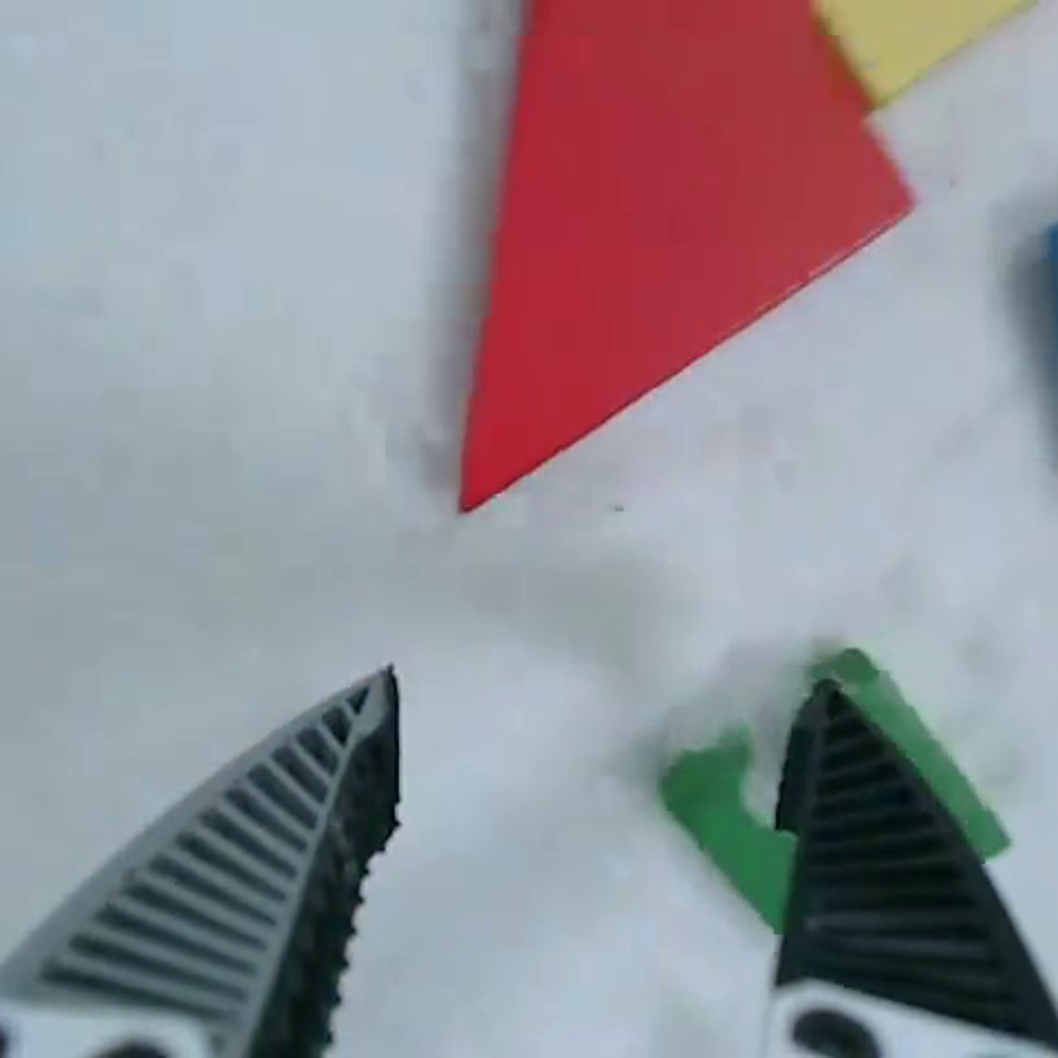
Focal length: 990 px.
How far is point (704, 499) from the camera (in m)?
0.14
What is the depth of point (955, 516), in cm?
13.5
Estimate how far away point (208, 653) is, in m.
0.14
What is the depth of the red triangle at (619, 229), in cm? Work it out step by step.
True span ~ 3.9 cm
Edges: (516, 77), (705, 354)
Apparent span = sqrt((705 - 516)**2 + (354 - 77)**2) = 335 px
Depth = focal length * true span / apparent span = 990 * 3.9 / 335 = 11.5 cm
